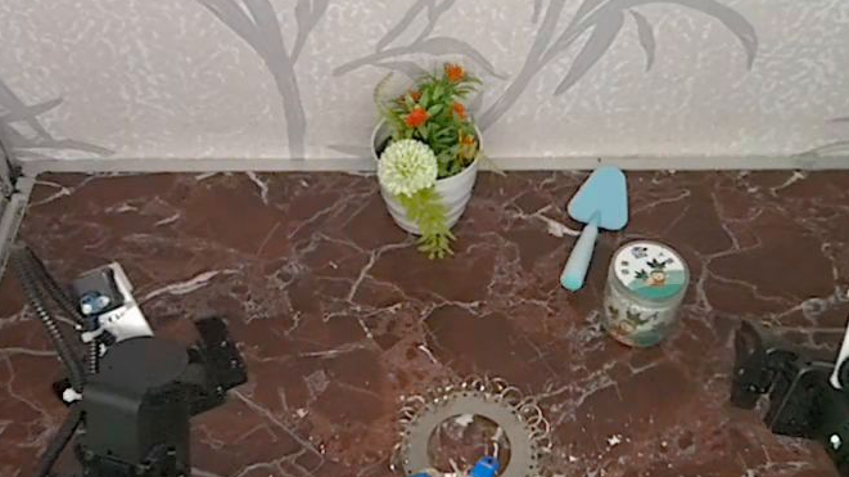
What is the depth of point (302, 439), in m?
0.989
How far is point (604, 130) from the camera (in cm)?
125.1
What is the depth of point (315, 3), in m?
1.103
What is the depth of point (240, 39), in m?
1.137
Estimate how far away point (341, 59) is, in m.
1.169
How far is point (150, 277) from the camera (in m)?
1.131
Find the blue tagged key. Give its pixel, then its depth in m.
(483, 475), 0.958 m
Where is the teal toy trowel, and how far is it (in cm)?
(603, 199), 119.4 cm
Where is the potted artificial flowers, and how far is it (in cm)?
(425, 143), 105.1 cm
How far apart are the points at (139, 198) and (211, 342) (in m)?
0.509
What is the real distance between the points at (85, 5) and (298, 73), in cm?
25.9
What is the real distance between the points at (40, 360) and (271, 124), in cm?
41.2
